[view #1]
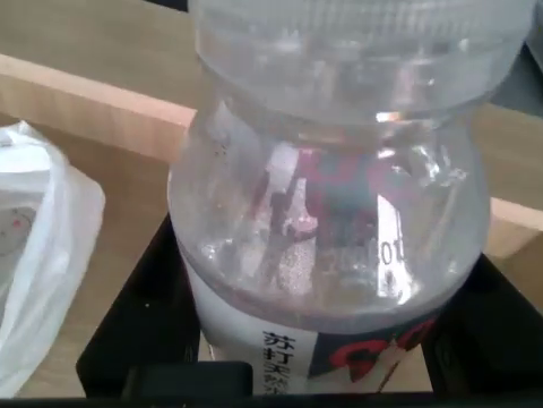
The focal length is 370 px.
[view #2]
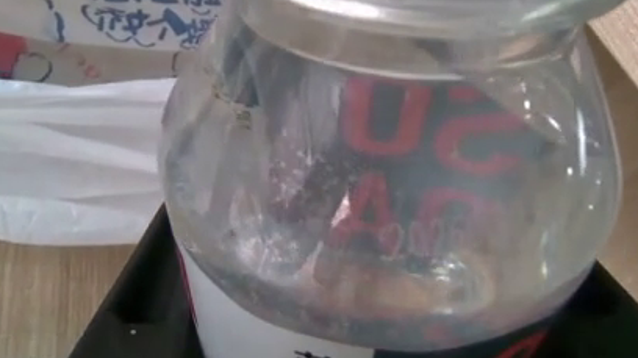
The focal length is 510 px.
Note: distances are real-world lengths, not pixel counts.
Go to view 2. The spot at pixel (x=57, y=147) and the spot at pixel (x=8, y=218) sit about 4.9 cm from each other.
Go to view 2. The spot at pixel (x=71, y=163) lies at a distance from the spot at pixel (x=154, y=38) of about 15.8 cm.
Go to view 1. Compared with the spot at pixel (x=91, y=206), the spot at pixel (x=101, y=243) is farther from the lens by 6.9 cm.
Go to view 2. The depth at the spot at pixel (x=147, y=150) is 20.9 cm.
